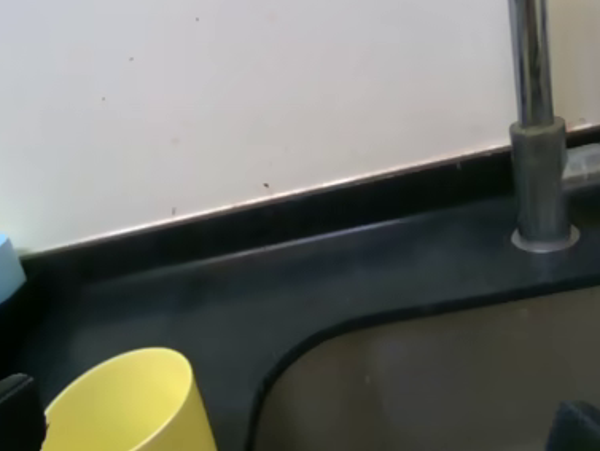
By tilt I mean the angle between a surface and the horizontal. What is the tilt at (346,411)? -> 76 degrees
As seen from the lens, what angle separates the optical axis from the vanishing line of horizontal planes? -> 26 degrees
